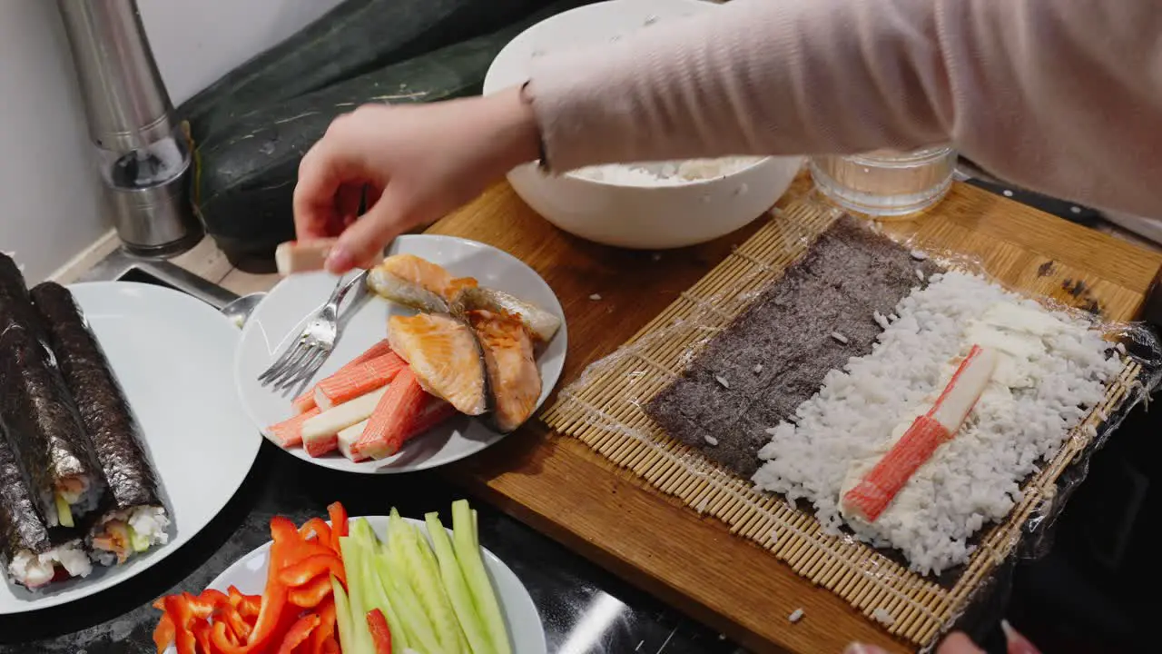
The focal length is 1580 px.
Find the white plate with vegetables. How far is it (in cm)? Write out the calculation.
Pixel: (405, 599)
Opposite edges: (227, 568), (534, 607)
Apparent size = sqrt((534 - 227)^2 + (607 - 568)^2) = 309 px
Real size: about 16.6 cm
Depth = focal length * real size / apparent size = 1580 * 16.6 / 309 = 84.9 cm
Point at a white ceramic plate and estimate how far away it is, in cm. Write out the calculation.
Pixel: (372, 331)
Opposite edges: (235, 375), (563, 312)
Apparent size = sqrt((563 - 235)^2 + (375 - 312)^2) = 334 px
Real size: about 20.8 cm
Depth = focal length * real size / apparent size = 1580 * 20.8 / 334 = 98.4 cm
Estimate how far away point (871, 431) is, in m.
0.903
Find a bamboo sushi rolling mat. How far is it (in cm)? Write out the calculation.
Pixel: (748, 505)
Opposite edges: (627, 347), (1009, 547)
Apparent size = sqrt((1009 - 627)^2 + (547 - 347)^2) = 431 px
Real size: about 25.1 cm
Depth = focal length * real size / apparent size = 1580 * 25.1 / 431 = 92.0 cm
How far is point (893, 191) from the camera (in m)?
1.070
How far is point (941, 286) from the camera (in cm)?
98.4
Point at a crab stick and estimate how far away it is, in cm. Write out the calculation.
Pixel: (921, 438)
Opposite edges: (854, 514), (996, 351)
Apparent size = sqrt((996 - 854)^2 + (514 - 351)^2) = 216 px
Real size: about 12.1 cm
Depth = focal length * real size / apparent size = 1580 * 12.1 / 216 = 88.5 cm
